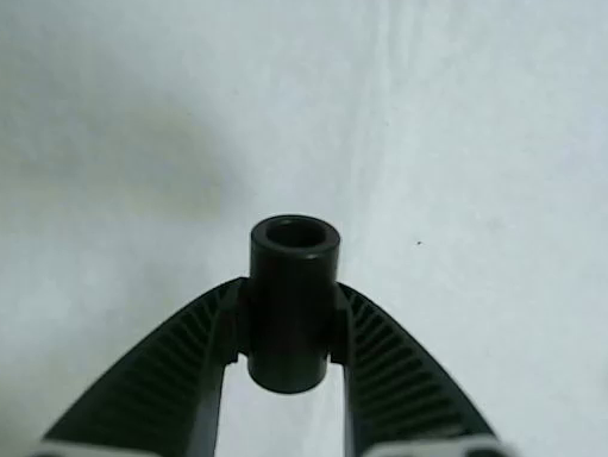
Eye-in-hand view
### Estimate how far from the lens the black sleeve at [293, 299] is.
11.9 cm

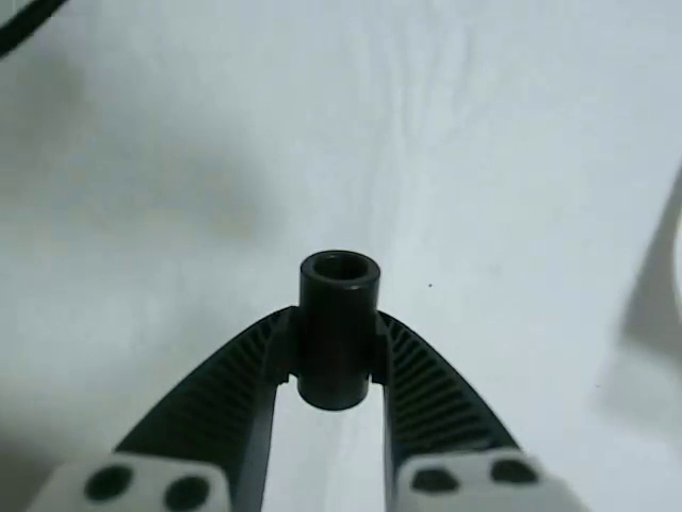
### Estimate how far from the lens the black sleeve at [339, 287] is.
11.5 cm

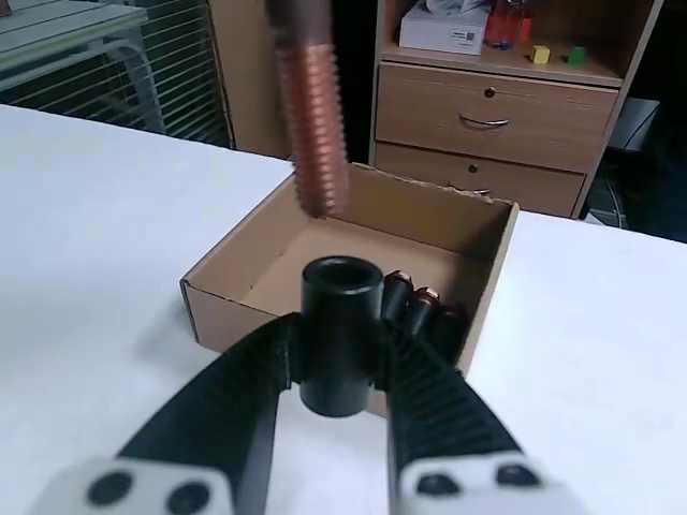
### Estimate how far from the lens the black sleeve at [341, 317] is.
11.9 cm

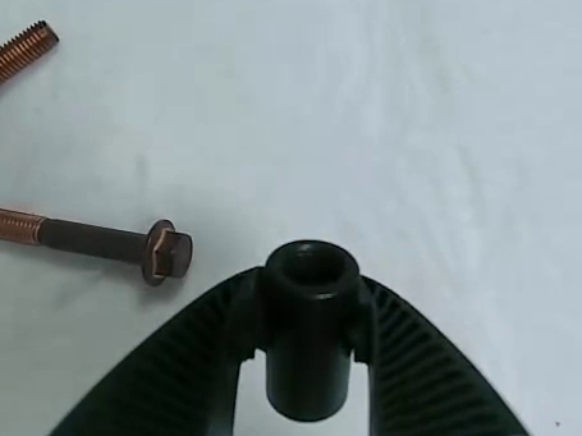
### Estimate how far from the lens the sleeve at [308, 350] is.
12.5 cm

